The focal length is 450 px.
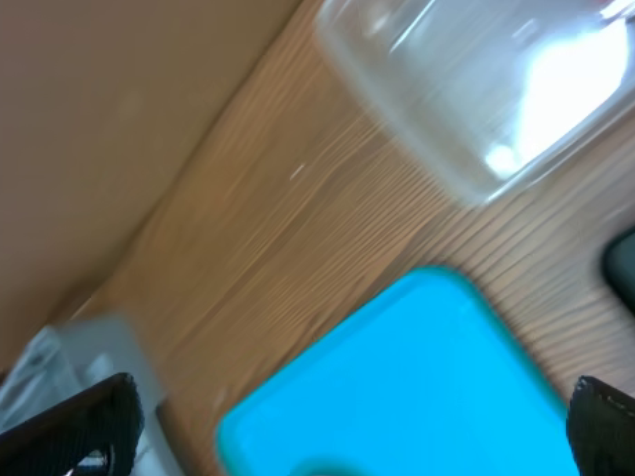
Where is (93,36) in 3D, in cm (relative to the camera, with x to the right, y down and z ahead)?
(-17.3, -15.6, 35.8)

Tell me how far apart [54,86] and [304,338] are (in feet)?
1.104

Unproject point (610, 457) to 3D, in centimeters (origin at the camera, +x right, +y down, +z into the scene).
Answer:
(5.3, 4.0, 7.7)

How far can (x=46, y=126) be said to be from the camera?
40.8 cm

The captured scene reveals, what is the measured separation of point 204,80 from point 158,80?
5.4 centimetres

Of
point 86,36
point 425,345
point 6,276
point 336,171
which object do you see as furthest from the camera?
point 6,276

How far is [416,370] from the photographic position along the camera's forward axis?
429 mm

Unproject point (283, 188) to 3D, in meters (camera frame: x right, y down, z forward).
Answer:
(-0.036, -0.055, 0.499)

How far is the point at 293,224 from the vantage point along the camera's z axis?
1.634 feet

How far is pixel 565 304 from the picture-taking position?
1.131 ft

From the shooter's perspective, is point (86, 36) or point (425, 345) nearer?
point (86, 36)

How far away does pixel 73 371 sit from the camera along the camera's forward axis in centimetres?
64.2

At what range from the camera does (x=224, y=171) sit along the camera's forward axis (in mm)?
549

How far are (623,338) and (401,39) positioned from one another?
30.4 centimetres

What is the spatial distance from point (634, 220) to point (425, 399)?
24.3 centimetres

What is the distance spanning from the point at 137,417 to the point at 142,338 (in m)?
0.651

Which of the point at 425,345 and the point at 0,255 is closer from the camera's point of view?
the point at 425,345

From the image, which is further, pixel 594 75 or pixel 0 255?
pixel 0 255

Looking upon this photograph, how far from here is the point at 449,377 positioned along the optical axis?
409 millimetres

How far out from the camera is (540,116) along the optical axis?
33.5 cm

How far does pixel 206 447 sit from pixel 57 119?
47.0 cm

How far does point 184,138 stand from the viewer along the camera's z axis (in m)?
0.541

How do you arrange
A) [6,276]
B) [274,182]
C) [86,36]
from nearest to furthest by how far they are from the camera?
[86,36] → [274,182] → [6,276]
